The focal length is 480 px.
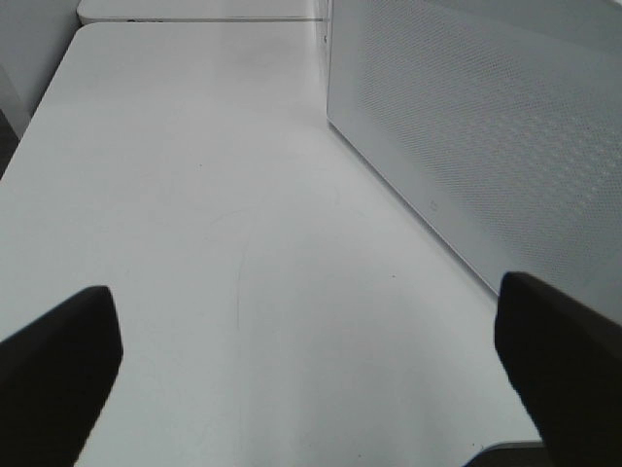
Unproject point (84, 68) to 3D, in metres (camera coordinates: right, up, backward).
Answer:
(-0.287, 0.183, -0.617)

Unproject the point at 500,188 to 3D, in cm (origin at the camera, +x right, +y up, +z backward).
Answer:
(13.7, 1.7, -34.6)

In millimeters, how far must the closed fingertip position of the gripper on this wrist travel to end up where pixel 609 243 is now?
239

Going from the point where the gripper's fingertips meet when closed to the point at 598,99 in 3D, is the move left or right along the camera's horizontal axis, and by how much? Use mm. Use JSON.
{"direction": "right", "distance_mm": 153}

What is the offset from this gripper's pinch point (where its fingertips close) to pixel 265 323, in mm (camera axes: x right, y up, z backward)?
(-35, -58, -268)

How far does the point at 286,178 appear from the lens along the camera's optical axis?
1.616ft

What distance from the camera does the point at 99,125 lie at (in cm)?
54.7

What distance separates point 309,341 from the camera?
378 mm

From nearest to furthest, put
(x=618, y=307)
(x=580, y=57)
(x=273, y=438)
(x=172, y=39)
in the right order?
(x=580, y=57) → (x=618, y=307) → (x=273, y=438) → (x=172, y=39)

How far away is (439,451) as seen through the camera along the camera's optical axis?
1.076 ft

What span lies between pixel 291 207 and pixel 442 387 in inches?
8.24

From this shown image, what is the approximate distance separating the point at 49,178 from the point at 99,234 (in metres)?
0.102

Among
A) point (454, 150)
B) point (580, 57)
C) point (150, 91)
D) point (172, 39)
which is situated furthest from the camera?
point (172, 39)

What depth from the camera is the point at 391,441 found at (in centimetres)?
33.2

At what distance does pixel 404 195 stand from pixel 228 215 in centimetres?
17.0

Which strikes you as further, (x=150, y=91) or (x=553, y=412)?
(x=150, y=91)

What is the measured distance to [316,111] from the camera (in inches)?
22.13

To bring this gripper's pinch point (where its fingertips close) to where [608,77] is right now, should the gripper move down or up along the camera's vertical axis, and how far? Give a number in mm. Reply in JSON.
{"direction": "up", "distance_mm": 100}

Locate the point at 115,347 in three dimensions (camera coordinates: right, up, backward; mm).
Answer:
(-48, -33, -119)

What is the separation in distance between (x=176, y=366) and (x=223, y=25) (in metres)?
0.496

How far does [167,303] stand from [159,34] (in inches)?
16.85

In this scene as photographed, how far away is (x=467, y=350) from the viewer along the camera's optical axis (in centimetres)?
37.4

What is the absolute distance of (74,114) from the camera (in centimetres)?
55.9

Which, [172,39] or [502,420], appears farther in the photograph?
[172,39]

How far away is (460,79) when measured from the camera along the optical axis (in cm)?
34.1

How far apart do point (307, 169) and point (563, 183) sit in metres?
0.259

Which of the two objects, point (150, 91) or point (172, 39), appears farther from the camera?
point (172, 39)
